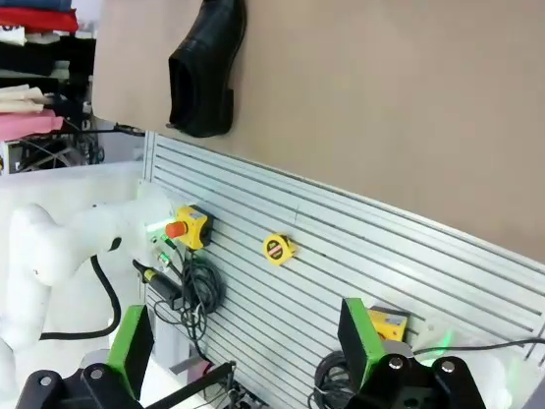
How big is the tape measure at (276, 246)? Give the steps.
True span ≈ 5.8 cm
Edges: (269, 236), (286, 260)
Apparent span = √((286 - 269)² + (260 - 236)²) = 29 px
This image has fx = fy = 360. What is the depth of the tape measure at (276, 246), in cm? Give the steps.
Distance from the camera = focal length × true span / apparent span = 360 × 5.8 / 29 = 72.0 cm
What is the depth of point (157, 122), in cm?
69.1
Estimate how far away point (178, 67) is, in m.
0.489
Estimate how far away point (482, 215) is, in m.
0.327
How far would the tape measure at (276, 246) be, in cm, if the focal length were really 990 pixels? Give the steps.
Distance from the camera = focal length × true span / apparent span = 990 × 5.8 / 29 = 198.0 cm
